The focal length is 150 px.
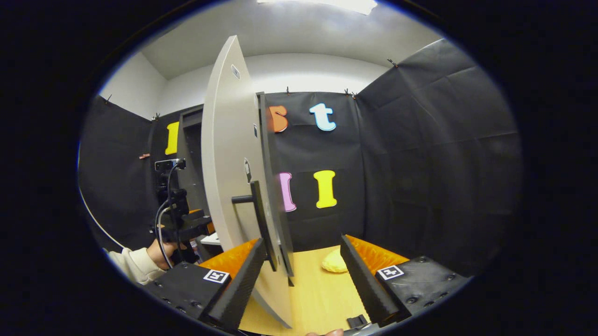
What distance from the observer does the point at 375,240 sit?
104.1cm

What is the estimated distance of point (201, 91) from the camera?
106.0cm

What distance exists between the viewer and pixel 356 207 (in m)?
1.221

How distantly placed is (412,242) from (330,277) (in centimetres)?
57.5

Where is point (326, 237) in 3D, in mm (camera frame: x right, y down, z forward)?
(231, 656, 1190)

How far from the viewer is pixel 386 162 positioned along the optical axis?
97.7 centimetres

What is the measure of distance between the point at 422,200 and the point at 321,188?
78.3cm

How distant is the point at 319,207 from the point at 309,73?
1.629 meters

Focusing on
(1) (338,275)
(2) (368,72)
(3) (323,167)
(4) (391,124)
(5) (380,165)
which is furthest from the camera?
(2) (368,72)

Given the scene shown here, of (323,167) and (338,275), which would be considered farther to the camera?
(323,167)

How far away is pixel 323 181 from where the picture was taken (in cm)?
122.0

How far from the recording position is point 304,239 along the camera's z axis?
1183 mm

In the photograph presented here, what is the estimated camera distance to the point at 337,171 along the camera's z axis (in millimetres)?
1235

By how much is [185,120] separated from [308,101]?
109.0 cm

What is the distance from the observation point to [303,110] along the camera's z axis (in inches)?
49.49

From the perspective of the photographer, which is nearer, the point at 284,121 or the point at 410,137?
the point at 410,137

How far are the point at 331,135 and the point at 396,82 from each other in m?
0.759

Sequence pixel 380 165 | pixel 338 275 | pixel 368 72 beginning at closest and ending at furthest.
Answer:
pixel 338 275, pixel 380 165, pixel 368 72

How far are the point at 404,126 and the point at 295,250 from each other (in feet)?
4.598

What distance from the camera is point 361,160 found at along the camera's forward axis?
4.145 feet

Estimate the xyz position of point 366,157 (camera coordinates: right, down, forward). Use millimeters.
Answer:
(576, -139, 1206)

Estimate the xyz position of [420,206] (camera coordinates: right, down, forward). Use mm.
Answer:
(708, 236, 649)
